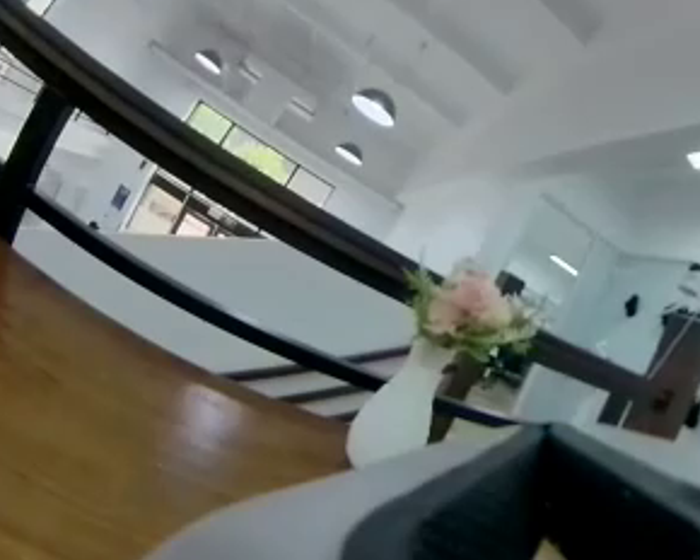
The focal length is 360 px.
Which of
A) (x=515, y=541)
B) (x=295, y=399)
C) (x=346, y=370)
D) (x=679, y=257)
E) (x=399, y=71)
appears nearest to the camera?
(x=515, y=541)

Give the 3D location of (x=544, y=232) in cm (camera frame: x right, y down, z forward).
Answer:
(243.5, -60.5, 420.8)

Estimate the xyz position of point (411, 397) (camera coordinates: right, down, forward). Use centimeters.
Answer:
(8.3, 17.6, 54.5)

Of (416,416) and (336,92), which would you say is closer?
(416,416)

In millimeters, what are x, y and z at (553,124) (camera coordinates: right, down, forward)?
(1605, -1342, 2554)

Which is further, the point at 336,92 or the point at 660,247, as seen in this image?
the point at 336,92

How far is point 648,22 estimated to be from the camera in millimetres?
2040

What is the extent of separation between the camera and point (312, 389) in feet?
7.282

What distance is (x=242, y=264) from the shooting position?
2.306 meters

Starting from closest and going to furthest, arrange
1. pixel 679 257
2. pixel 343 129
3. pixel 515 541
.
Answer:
pixel 515 541 < pixel 679 257 < pixel 343 129

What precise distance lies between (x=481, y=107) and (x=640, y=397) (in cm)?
470.8

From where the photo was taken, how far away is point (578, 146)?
2.086 meters

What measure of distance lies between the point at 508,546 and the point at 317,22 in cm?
583.5

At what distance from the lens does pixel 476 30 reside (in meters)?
3.549

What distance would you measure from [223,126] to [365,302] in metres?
4.878

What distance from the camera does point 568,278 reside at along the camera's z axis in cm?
432.4

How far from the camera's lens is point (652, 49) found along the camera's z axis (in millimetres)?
1705

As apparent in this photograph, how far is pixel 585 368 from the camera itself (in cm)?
92.2

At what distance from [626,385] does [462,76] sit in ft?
14.964

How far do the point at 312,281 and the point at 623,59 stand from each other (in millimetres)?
2912

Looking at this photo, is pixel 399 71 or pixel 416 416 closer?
pixel 416 416

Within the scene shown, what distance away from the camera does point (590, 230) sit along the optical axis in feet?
13.437

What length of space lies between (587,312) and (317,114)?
17.163 ft
